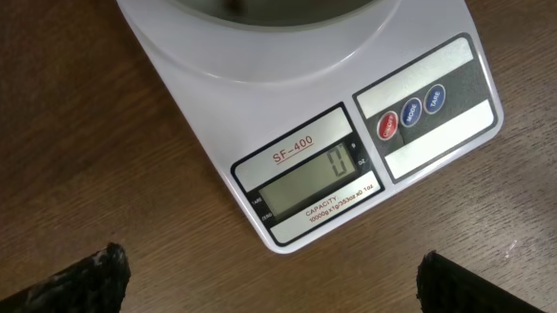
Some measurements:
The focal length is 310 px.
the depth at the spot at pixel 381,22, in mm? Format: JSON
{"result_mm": 150}
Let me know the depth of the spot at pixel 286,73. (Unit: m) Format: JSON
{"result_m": 0.147}
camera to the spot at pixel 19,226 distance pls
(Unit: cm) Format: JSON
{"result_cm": 18.1}
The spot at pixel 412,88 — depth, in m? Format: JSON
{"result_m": 0.162}
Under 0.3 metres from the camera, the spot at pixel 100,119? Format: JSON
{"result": true}
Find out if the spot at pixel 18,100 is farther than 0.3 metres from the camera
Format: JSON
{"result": false}
